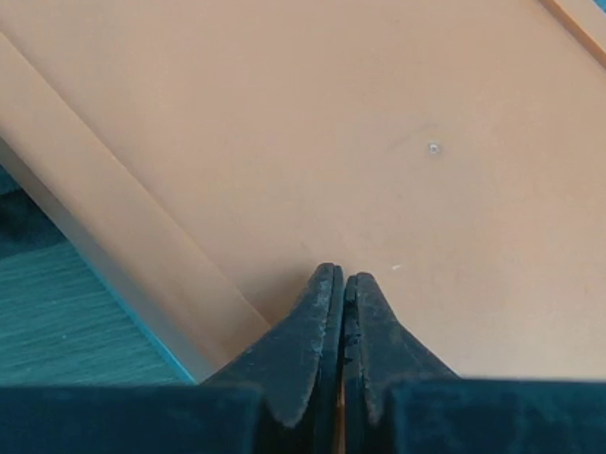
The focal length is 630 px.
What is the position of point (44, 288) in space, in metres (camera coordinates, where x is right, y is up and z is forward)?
(-0.136, -0.032, 0.346)

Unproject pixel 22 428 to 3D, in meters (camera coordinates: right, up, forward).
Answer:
(-0.014, -0.010, 0.034)

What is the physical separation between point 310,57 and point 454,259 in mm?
65

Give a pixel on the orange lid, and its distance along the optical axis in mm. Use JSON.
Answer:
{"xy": [358, 104], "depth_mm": 166}

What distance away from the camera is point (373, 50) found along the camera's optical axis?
17.2 cm

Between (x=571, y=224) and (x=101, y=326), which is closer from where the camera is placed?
(x=571, y=224)

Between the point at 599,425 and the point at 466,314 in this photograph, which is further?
the point at 466,314

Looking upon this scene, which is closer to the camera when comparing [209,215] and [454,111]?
[209,215]

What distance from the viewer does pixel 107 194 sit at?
0.143 meters

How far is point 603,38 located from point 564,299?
8.4 centimetres

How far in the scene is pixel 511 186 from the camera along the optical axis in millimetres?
169

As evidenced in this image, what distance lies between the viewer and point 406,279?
0.510 ft

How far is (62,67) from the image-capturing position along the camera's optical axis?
6.07 inches

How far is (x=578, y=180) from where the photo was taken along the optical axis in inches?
6.81

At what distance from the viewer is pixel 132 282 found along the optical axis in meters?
0.144

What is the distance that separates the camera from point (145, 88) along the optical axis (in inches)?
6.16

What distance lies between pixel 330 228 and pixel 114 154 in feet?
0.177

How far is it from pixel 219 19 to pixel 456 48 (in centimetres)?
6.7
